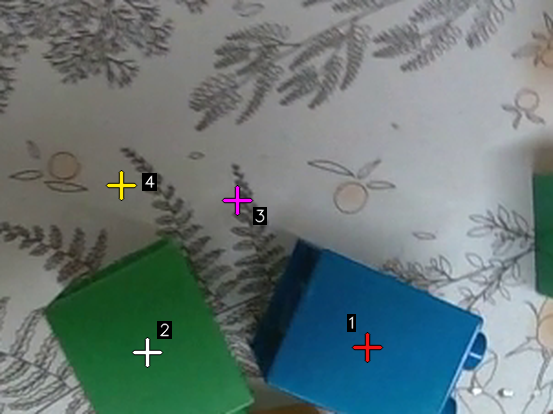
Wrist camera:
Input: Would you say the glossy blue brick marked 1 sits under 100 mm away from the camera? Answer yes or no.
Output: No
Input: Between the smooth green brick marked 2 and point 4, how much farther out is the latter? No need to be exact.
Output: About 29 mm
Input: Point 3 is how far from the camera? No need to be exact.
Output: About 183 mm
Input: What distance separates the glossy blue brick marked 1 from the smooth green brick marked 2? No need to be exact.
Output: About 47 mm
